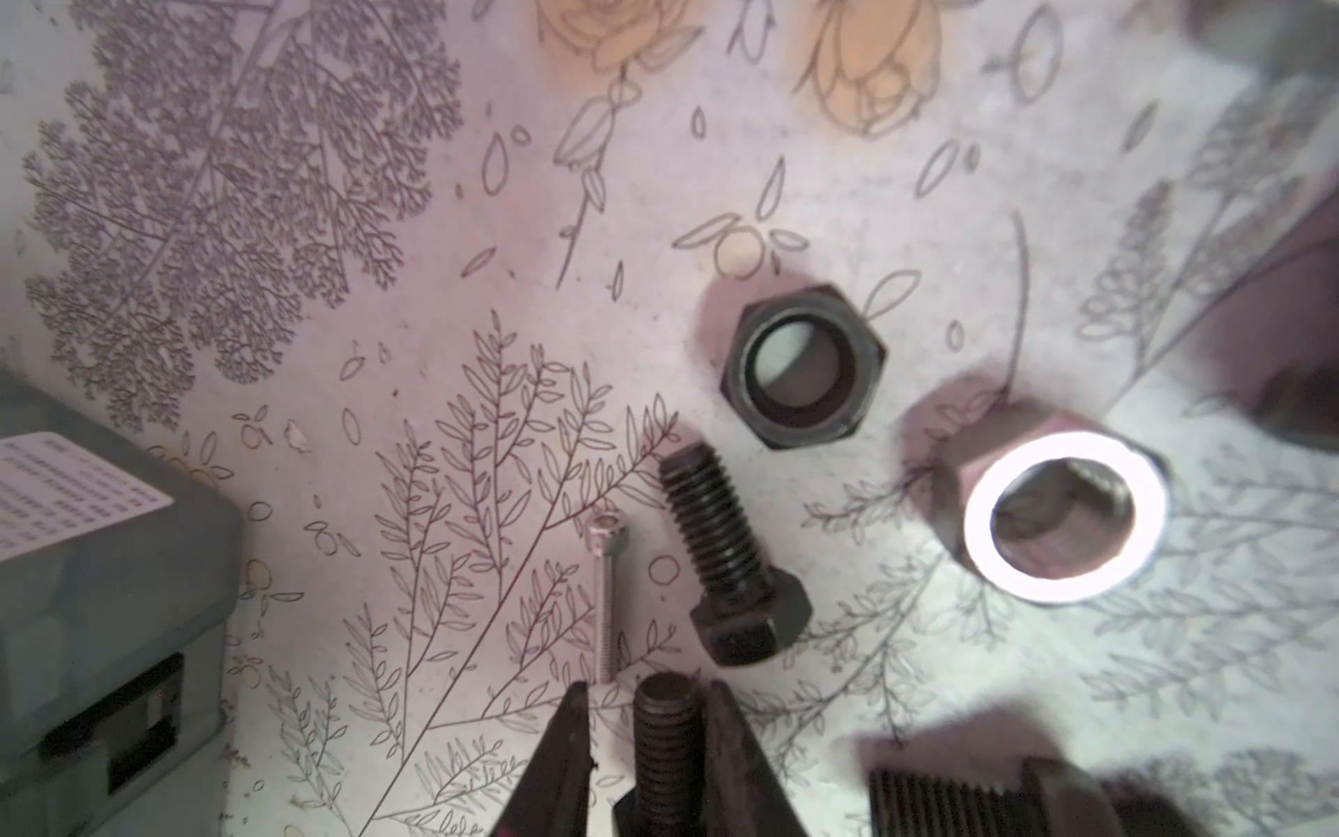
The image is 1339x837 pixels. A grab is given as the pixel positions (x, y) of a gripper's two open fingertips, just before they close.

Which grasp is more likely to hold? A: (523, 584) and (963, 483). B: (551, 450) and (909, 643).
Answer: B

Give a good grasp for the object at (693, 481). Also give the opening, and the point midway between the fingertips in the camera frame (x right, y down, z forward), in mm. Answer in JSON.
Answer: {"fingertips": [[624, 610], [858, 495]], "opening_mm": 46, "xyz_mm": [13, 20, 80]}

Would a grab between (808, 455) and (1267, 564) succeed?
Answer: No

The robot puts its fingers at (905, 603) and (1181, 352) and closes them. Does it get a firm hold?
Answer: Yes

